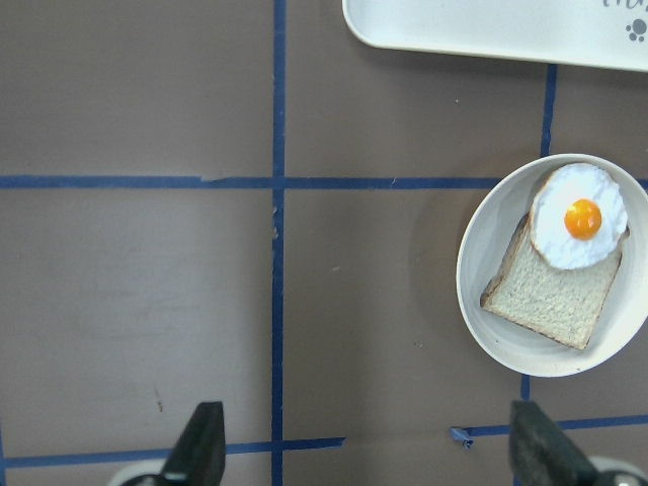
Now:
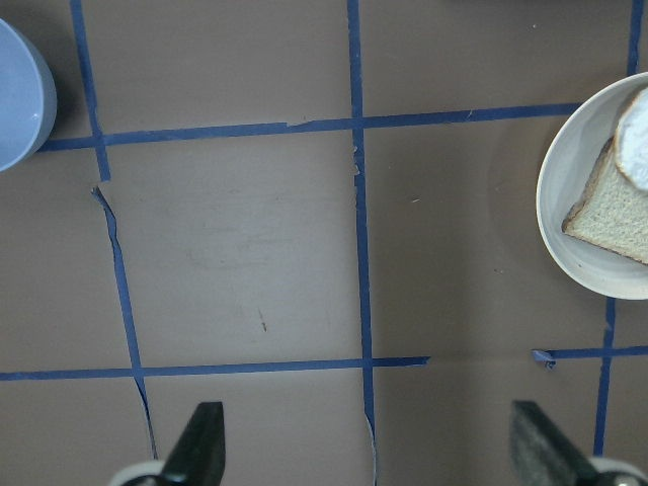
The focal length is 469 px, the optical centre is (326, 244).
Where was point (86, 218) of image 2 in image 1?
out of view
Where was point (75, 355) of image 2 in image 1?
out of view
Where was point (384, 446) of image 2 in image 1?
out of view
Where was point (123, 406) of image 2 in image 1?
out of view
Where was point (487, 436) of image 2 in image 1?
out of view
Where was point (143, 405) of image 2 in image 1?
out of view
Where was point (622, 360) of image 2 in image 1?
hidden
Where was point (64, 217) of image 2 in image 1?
out of view
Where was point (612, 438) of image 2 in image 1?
out of view
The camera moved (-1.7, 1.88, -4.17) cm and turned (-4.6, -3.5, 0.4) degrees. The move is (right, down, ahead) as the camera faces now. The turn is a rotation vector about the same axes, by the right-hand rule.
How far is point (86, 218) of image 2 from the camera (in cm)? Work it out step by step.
Match in image 1: out of view, so can't triangulate
Depth ≈ 46.4 cm
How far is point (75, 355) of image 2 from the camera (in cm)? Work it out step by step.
Match in image 1: out of view, so can't triangulate
Depth ≈ 50.2 cm
